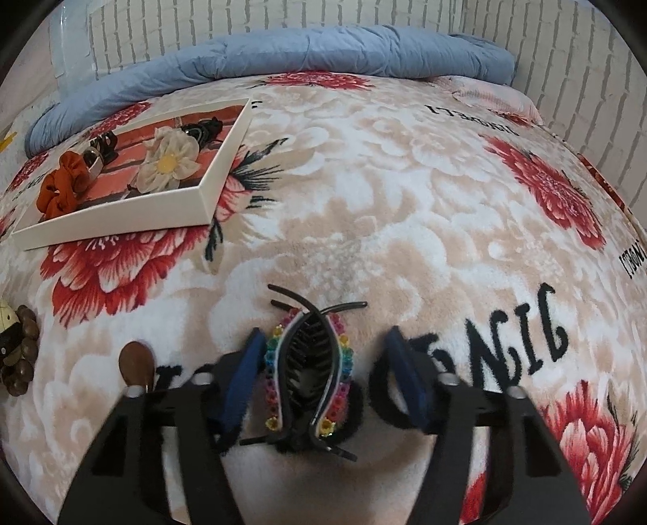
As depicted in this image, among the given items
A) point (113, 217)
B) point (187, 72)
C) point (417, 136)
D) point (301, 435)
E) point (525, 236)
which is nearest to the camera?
point (301, 435)

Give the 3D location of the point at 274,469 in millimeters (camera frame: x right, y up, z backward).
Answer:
(-23, -92, -82)

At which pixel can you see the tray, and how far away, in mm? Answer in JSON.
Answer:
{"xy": [121, 220], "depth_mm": 149}

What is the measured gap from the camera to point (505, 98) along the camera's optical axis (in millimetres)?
508

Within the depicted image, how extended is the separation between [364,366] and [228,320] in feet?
0.254

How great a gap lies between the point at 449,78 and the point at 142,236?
866 mm

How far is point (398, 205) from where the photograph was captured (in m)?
0.186

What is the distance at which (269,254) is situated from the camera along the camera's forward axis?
6.30 inches

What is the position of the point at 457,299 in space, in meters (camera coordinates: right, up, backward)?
(0.081, -0.021, -0.136)

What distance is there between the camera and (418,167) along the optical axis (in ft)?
0.737

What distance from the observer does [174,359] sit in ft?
0.368

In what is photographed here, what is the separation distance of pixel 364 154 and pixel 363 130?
67mm

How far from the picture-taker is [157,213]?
153 millimetres

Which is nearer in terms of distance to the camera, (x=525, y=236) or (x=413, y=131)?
(x=525, y=236)

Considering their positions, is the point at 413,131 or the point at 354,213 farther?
the point at 413,131

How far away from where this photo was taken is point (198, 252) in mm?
160

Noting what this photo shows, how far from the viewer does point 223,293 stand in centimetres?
14.1

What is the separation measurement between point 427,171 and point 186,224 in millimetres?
224
